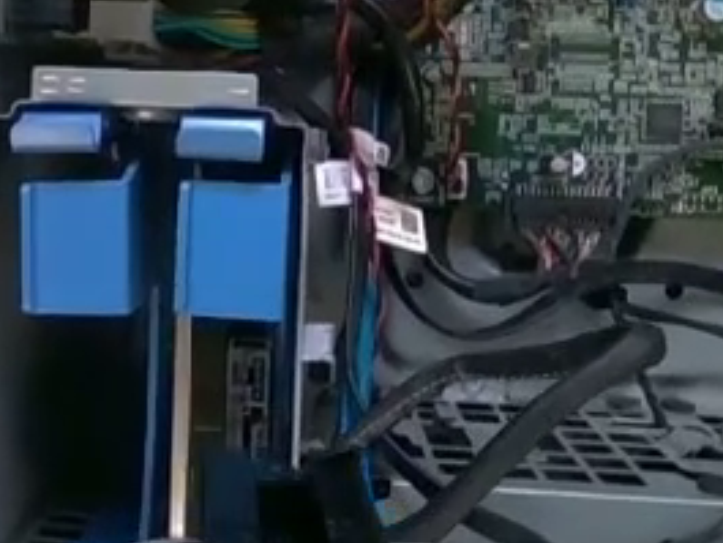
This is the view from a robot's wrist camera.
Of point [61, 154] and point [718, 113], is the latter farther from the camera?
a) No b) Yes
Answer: b)
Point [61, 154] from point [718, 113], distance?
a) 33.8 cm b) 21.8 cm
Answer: b)
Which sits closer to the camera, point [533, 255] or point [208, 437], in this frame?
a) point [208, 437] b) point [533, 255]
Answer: a)
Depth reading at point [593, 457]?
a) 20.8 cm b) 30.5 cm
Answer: b)
